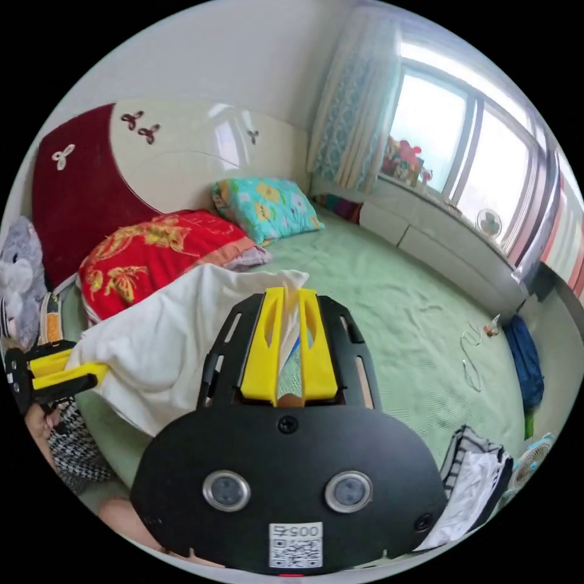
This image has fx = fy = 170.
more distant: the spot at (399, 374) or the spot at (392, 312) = spot at (392, 312)
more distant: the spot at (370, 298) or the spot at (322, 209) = spot at (322, 209)
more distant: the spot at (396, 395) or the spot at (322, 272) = spot at (322, 272)
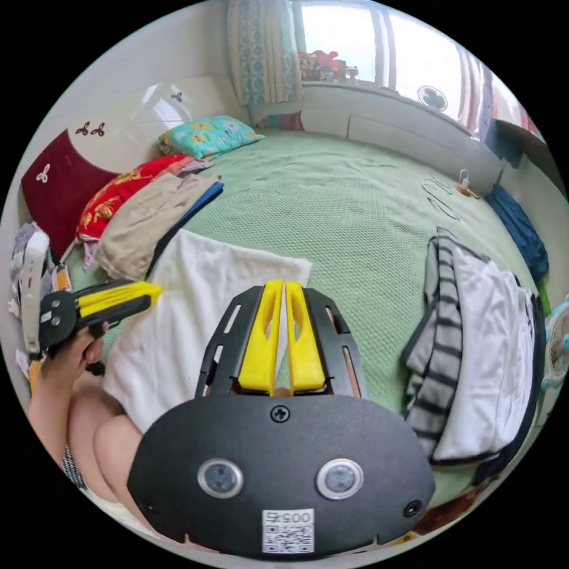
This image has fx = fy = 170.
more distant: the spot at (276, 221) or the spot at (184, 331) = spot at (276, 221)
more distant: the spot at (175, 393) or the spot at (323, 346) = spot at (175, 393)
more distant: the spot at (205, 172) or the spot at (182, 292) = spot at (205, 172)
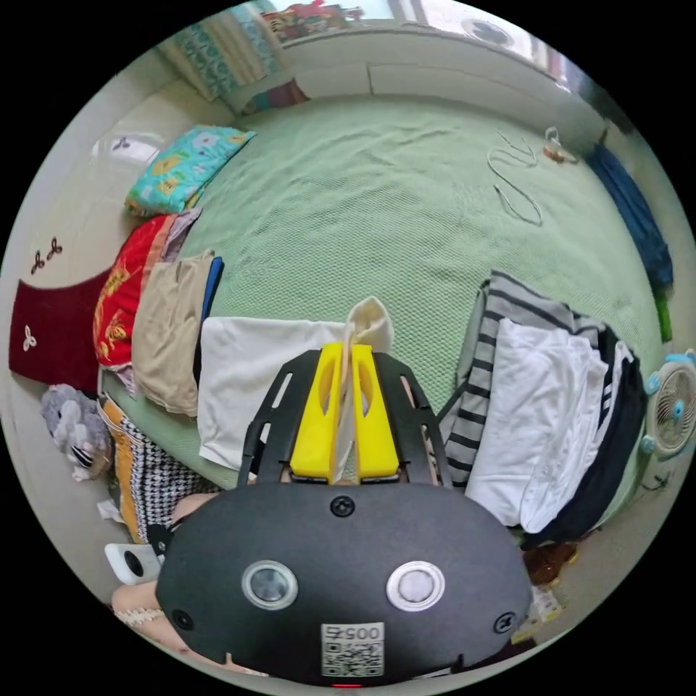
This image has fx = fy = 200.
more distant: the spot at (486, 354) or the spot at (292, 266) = spot at (292, 266)
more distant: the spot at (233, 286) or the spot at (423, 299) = spot at (233, 286)
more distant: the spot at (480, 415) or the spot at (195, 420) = spot at (195, 420)
